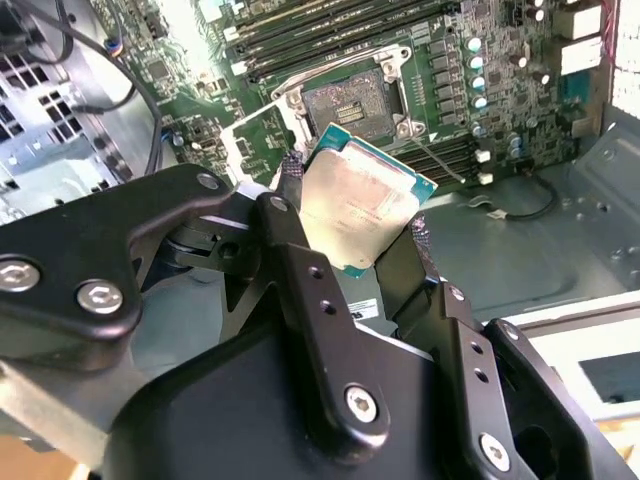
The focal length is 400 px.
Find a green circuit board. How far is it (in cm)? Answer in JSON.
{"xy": [214, 59], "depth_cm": 27.7}
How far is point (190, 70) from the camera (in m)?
0.28
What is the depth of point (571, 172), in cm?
27.1
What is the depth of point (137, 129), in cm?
32.4
